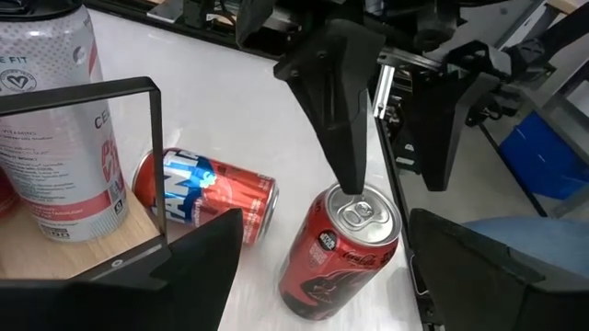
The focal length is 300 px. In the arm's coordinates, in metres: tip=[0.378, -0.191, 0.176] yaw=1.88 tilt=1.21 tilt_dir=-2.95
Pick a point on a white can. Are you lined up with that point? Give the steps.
White can: pixel (58, 145)
Going straight down, the gripper lands: below the picture
Error right in the picture ~ -0.124 m
Error up in the picture ~ 0.050 m
Picture right, in the arm's axes = (cos(yaw), sin(yaw)) = (cos(1.88), sin(1.88)) = (-0.304, 0.953)
Picture up, in the arm's axes = (-sin(yaw), cos(yaw)) = (-0.953, -0.304)
Move = error right * picture right + error up * picture up = -0.124 * (-0.304, 0.953) + 0.050 * (-0.953, -0.304) = (-0.010, -0.133) m
Target = tip + move = (0.378, -0.191) + (-0.010, -0.133) = (0.368, -0.324) m
Length of the move = sqrt((-0.010)**2 + (-0.133)**2) = 0.133 m
Lined up (within 0.02 m)? 0.133 >= 0.02, so no
